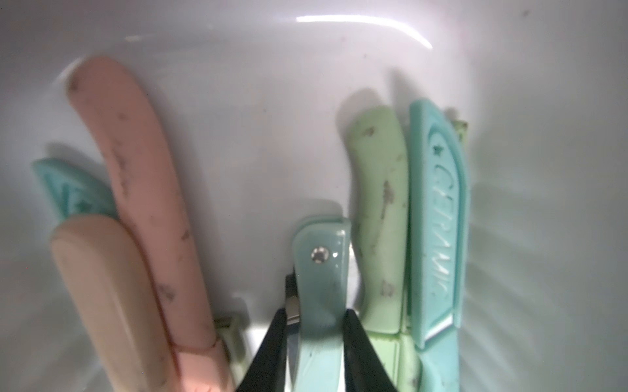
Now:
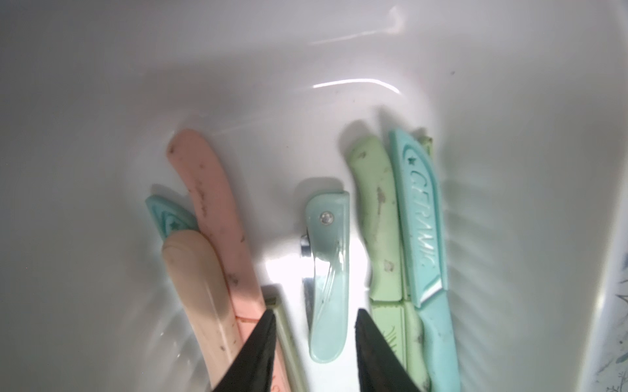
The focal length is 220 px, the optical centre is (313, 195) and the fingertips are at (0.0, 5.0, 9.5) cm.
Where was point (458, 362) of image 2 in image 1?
out of view
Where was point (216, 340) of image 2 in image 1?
[133, 381]
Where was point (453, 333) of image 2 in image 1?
[459, 381]
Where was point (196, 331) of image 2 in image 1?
[105, 365]
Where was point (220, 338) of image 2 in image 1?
[138, 378]
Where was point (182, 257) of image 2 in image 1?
[78, 256]
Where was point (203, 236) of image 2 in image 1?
[123, 226]
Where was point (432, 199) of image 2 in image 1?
[456, 208]
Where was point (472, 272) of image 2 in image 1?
[493, 307]
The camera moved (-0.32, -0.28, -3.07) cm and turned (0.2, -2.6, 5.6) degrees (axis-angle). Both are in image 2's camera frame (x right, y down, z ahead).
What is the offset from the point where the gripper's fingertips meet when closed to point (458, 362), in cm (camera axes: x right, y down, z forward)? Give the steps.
Same point in image 1: out of view, so can't triangulate
Depth by eye ≈ 13.2 cm
Right of the camera ≈ 8.7 cm
Down from the camera ≈ 9.4 cm
Offset = (right, down, depth) − fingertips = (8.7, 9.4, 13.2) − (0.0, 5.0, 9.5) = (8.7, 4.4, 3.7) cm
Between the fingers? no
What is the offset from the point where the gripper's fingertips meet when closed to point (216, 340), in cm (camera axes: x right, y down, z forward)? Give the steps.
Same point in image 1: (133, 381)
Lens distortion: small
With the camera's turn undone = (133, 381) rotated by (-0.2, 2.6, -5.6) degrees = (167, 392)
Parallax in y = 392 − 340 = 52 px
Pixels from centre = 392 − 195 = 197 px
Depth = (focal length × move down − pixels from centre × move ahead) / parallax = (220 × (-0.28) − 197 × (-3.07)) / 52 = (-61.6 − (-604.79)) / 52 = 543.19 / 52 = 10.4 cm
Right of the camera ≈ -4.6 cm
Down from the camera ≈ 6.4 cm
Offset = (right, down, depth) − fingertips = (-4.6, 6.4, 10.4) − (0.0, 5.0, 9.5) = (-4.6, 1.4, 0.9) cm
Between the fingers? maybe
